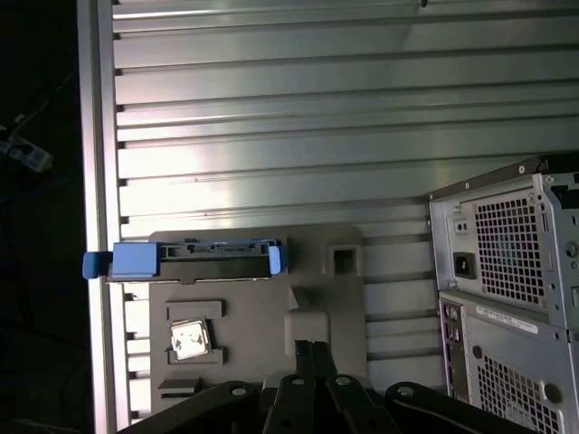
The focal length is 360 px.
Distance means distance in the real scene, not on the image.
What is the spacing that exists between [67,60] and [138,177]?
43.88 inches

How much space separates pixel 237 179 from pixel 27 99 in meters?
1.192

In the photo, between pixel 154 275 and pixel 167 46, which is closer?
pixel 154 275

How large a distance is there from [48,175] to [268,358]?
113.5 cm

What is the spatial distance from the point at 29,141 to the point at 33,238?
31.8 cm

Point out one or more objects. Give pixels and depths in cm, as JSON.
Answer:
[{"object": "disk", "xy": [213, 262], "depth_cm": 21.6}, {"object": "grey fixture tray", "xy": [263, 308], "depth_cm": 36.1}, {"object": "small silver chip", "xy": [191, 339], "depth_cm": 34.5}]

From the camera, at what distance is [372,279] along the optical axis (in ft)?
1.224

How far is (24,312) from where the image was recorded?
44.18 inches

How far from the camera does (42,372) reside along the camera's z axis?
1122 mm

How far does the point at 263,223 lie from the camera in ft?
1.227

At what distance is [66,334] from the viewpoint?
3.688ft

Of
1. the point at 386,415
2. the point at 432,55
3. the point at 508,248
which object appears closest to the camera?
the point at 386,415

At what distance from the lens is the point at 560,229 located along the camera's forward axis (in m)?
0.204

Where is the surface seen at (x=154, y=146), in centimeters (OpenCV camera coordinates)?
(-14.2, -8.0, 37.5)

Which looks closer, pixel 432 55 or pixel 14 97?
pixel 432 55

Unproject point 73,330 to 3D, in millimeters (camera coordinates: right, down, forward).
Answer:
(-685, 345, 1125)

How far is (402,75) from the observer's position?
386mm

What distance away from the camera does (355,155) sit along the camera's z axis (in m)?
0.380
